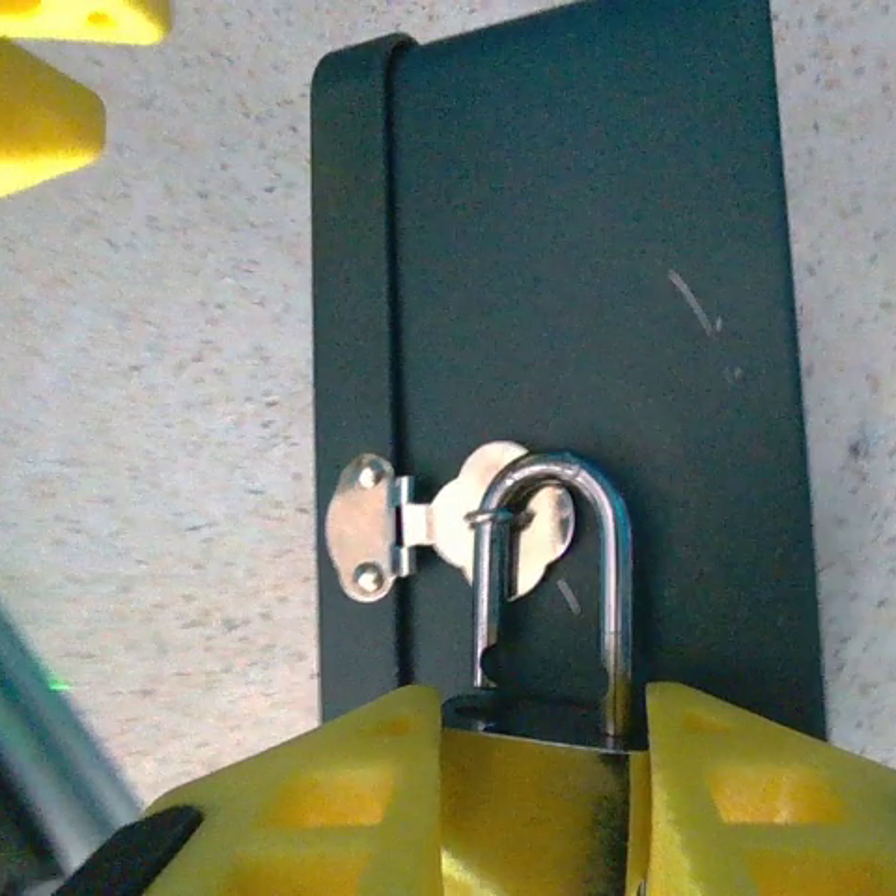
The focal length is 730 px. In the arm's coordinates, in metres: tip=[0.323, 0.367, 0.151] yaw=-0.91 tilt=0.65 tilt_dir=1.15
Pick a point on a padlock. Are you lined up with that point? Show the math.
Padlock: pixel (544, 779)
Where the gripper would land, going straight down: (547, 726)
Gap right in the image: about 0.003 m
Gap up in the image: about -0.004 m
Image right, in the arm's axes = (cos(yaw), sin(yaw)) = (cos(-0.91), sin(-0.91)) = (0.614, -0.790)
Image up, in the arm's axes = (-sin(yaw), cos(yaw)) = (0.790, 0.614)
Move = gap right * image right + gap up * image up = 0.003 * (0.614, -0.790) + (-0.004) * (0.790, 0.614) = (-0.001, -0.005) m
Target = tip + move = (0.323, 0.367) + (-0.001, -0.005) = (0.322, 0.362) m
Length of the move = sqrt((-0.001)^2 + (-0.005)^2) = 0.005 m
Lined up (within 0.02 m)? 0.005 < 0.02, so yes
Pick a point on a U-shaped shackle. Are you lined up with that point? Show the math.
U-shaped shackle: pixel (531, 471)
Where the gripper would land, going straight down: (547, 726)
Gap right in the image: about -0.003 m
Gap up in the image: about 0.033 m
Image right, in the arm's axes = (cos(yaw), sin(yaw)) = (cos(-0.91), sin(-0.91)) = (0.614, -0.790)
Image up, in the arm's axes = (-sin(yaw), cos(yaw)) = (0.790, 0.614)
Move = gap right * image right + gap up * image up = -0.003 * (0.614, -0.790) + 0.033 * (0.790, 0.614) = (0.024, 0.023) m
Target = tip + move = (0.323, 0.367) + (0.024, 0.023) = (0.347, 0.390) m
Length of the move = sqrt(0.024^2 + 0.023^2) = 0.033 m
Lined up (within 0.02 m)? 0.033 >= 0.02, so no
